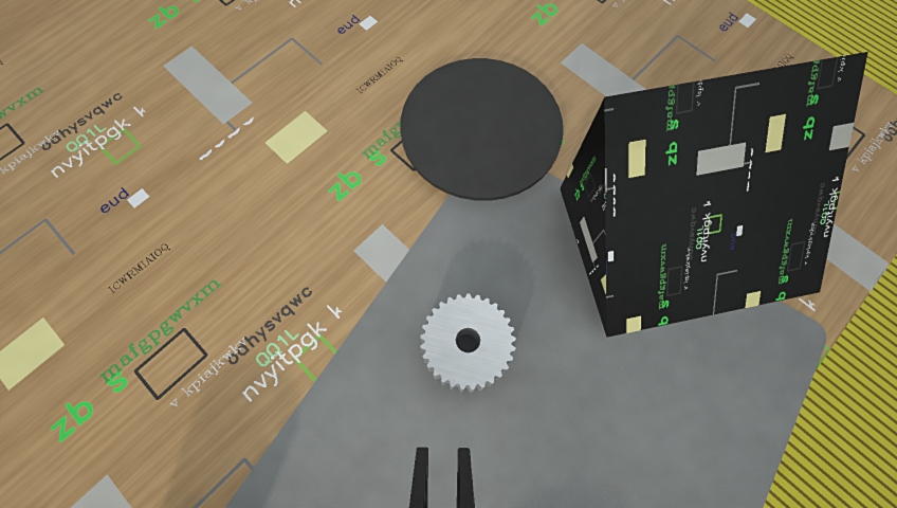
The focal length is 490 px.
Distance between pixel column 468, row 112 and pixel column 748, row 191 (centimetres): 16.6
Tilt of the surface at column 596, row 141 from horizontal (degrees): 90
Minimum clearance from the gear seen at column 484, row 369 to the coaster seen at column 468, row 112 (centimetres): 6.4
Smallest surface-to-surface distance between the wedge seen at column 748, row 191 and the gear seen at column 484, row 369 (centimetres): 5.3
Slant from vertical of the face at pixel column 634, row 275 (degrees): 46
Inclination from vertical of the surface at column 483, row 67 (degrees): 90
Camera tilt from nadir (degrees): 19
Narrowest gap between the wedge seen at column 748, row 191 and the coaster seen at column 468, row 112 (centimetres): 1.3
